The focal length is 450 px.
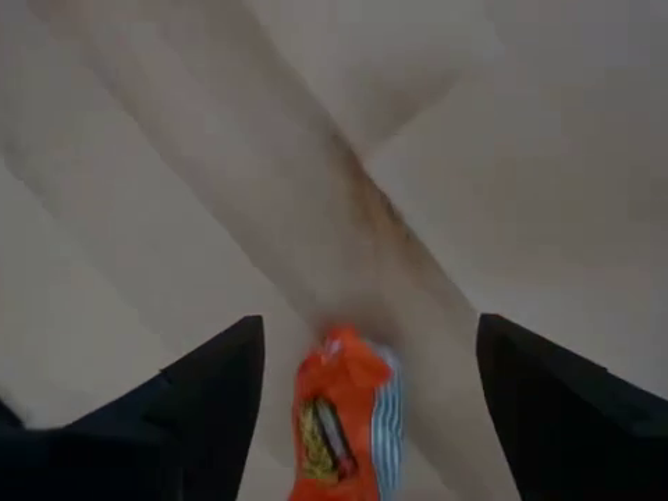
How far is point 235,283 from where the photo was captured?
5.64 inches

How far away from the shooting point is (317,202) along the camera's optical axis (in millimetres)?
130

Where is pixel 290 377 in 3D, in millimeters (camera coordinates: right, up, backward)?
(-15, -43, -151)

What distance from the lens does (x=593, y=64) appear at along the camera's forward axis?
4.20 inches

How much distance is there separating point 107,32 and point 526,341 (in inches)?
5.26

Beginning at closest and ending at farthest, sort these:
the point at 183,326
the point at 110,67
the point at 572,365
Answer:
the point at 572,365, the point at 110,67, the point at 183,326

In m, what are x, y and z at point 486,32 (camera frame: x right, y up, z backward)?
(0.036, 0.052, -0.109)

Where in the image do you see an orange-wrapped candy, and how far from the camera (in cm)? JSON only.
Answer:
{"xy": [344, 411], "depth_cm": 12.3}

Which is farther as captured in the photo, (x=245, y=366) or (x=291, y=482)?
(x=291, y=482)

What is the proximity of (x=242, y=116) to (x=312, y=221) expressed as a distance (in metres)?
0.035

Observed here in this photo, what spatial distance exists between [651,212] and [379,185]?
6.8 centimetres

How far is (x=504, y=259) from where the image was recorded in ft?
0.410

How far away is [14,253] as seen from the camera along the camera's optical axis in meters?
0.157

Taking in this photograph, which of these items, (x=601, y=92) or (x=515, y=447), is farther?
(x=601, y=92)

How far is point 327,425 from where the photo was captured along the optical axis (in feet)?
0.405

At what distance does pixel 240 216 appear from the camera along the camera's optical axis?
5.35 inches

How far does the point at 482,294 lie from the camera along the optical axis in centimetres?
12.9

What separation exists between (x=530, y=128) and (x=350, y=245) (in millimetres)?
56
